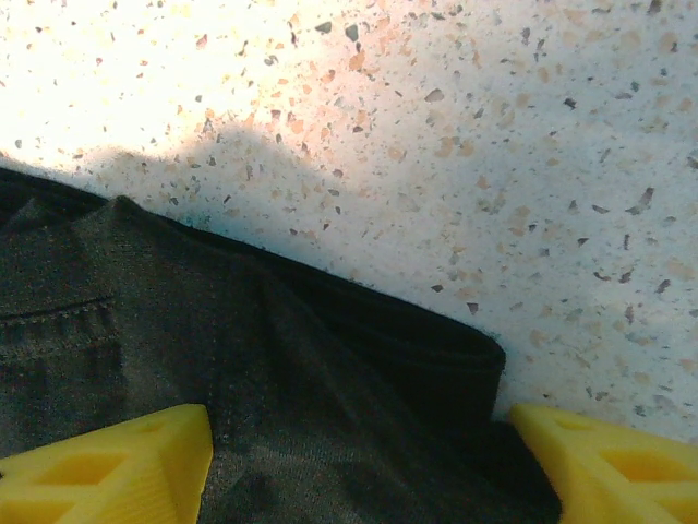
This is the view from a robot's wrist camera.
Query: distance camera the point at (x=599, y=145)
Result: About 0.079 m.
Query: How much is the distance from the point at (x=247, y=170) to the point at (x=599, y=145)?
Result: About 0.076 m apart.
Query: What is the depth value of the point at (x=21, y=108)?
Result: The point at (x=21, y=108) sits about 0.125 m away.
